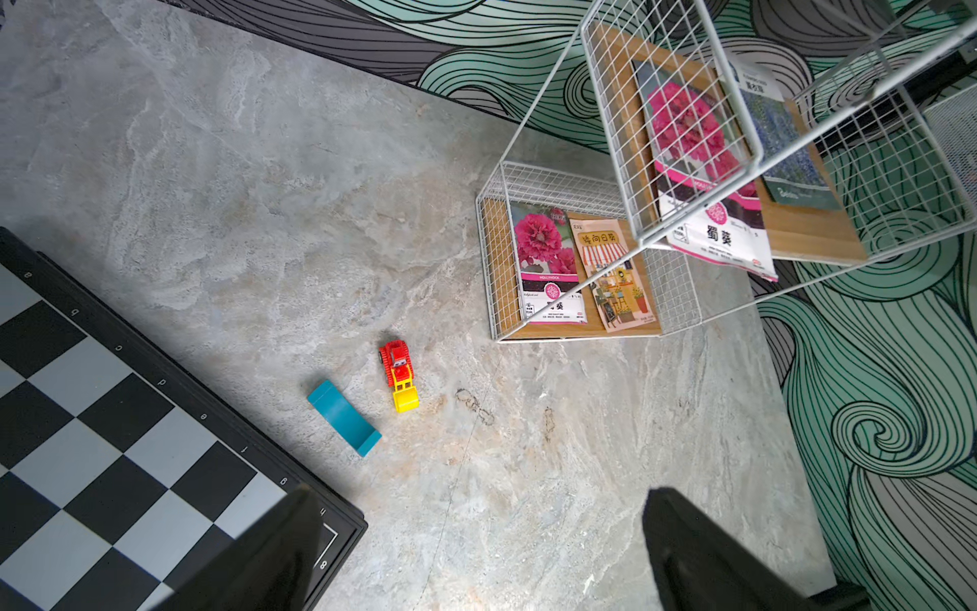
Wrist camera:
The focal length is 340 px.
**If the camera's far clipping plane were pulled steadily inward, which of the blue block at x=344, y=418 or the bottom tier would get clipped first? Answer in JSON.**
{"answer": "the bottom tier"}

**Turned a quarter turn clockwise, would the bottom tier sit above the blue block at x=344, y=418 in the picture? Answer in JSON.**
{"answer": "no"}

**If the bottom tier and the blue block at x=344, y=418 swapped places, which way would the bottom tier have to move across the image, right or left? Answer in JSON.**
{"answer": "left"}

